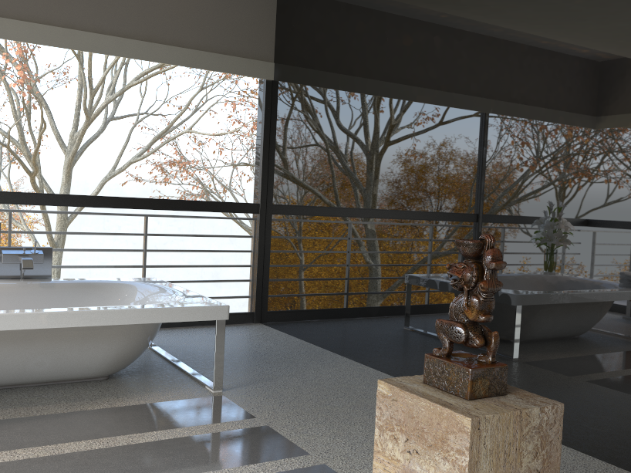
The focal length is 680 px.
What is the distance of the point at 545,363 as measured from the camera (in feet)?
11.3

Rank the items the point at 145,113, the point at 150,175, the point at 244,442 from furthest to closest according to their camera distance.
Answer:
the point at 145,113
the point at 150,175
the point at 244,442

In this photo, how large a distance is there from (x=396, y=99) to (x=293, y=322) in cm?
211

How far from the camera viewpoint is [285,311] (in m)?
5.81

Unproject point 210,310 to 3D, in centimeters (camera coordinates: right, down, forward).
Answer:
(-59, 42, 389)

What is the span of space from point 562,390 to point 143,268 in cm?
646

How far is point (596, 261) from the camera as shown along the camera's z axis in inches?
127

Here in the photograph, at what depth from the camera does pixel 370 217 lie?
4.77 m

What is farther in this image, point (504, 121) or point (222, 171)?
point (222, 171)

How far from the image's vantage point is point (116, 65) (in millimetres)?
18973

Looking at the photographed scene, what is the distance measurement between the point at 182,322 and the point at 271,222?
116cm

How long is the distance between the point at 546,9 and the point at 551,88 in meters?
0.41

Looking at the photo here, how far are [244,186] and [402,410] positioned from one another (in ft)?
22.0

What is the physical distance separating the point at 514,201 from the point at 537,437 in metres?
2.29

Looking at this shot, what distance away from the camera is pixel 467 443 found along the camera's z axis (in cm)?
142

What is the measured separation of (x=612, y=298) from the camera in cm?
314

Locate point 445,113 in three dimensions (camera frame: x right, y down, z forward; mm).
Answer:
(784, -745, 4127)

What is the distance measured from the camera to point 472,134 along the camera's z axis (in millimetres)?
3930

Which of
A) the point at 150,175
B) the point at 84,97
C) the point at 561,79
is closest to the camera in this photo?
the point at 561,79

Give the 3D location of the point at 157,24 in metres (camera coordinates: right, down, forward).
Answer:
(-1.27, -1.71, 5.51)

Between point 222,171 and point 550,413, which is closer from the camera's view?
point 550,413

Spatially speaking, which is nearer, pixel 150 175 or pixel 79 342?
pixel 79 342

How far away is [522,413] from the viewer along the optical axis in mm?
1495
